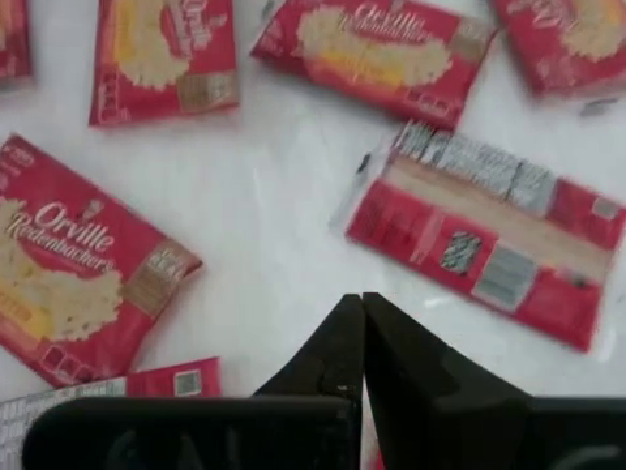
distance camera the spot at pixel (622, 389)
I need it in inches. Leave out the unit.
Answer:
9.3
If I'm looking through this camera, how far away is the spot at pixel (178, 82)? I need it in inches. Leave out the unit.
Answer:
11.6
Please report the distance between the lens and the spot at pixel (31, 77). I need it in inches. Leave out the unit.
Answer:
12.2
Who's closer to the camera, the spot at pixel (528, 82) or the spot at pixel (394, 344)?
Answer:
spot at pixel (394, 344)
How far is the spot at pixel (394, 344) from the spot at pixel (31, 77)? I need it in inches. Leave out the unit.
Answer:
13.8
Give the depth of the spot at pixel (162, 172) relative to the camera. I need it in inches. Leave out the unit.
Answer:
11.2
